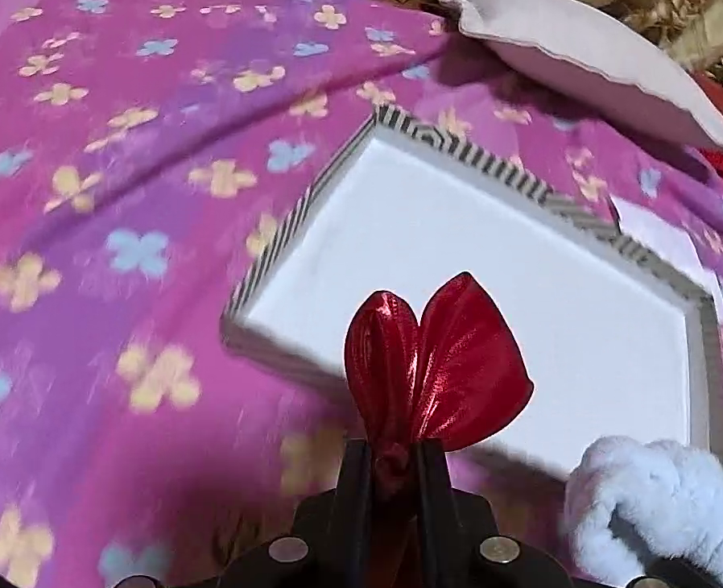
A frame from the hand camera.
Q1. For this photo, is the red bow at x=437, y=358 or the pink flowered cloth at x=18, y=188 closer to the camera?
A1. The red bow.

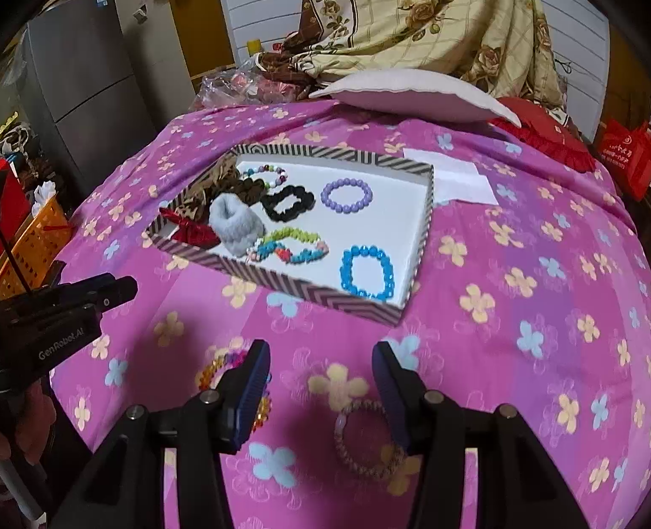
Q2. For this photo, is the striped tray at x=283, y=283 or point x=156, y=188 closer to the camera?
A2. The striped tray at x=283, y=283.

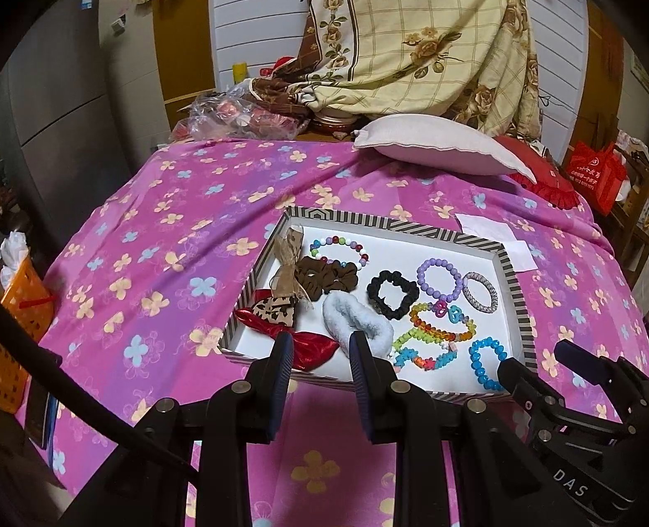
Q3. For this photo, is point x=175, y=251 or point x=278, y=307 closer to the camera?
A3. Point x=278, y=307.

